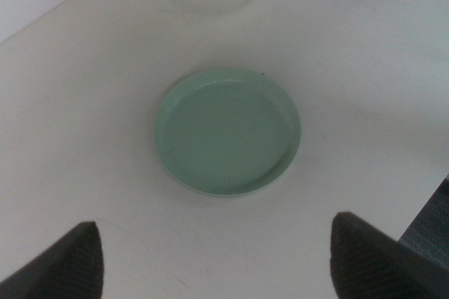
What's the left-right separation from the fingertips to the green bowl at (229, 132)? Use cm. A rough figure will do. right 3 cm
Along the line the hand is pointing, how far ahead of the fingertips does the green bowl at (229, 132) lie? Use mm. 380 mm
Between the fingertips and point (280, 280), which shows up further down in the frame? point (280, 280)
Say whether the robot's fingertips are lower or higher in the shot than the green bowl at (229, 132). lower
